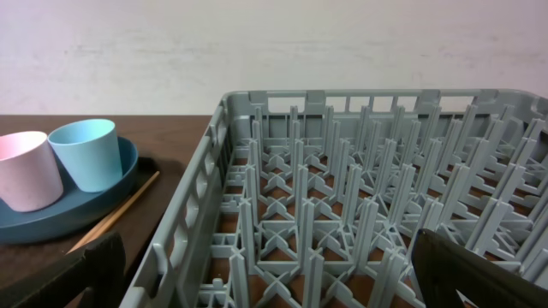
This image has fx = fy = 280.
Query: To set a cup down right next to the plate @ (80,206), which side of the image should it go on, left or right?
Result: Left
Query: Scanning this image left to right, as in English, would you reach the plate @ (80,206) before or after the centre?
Result: Before
Query: To keep a napkin apart from the light blue cup, which side of the photo, right or left, should it be placed on?
Result: Right
Query: To get the light blue cup more centred, should the arm rotate the camera a bit left?
Result: Yes
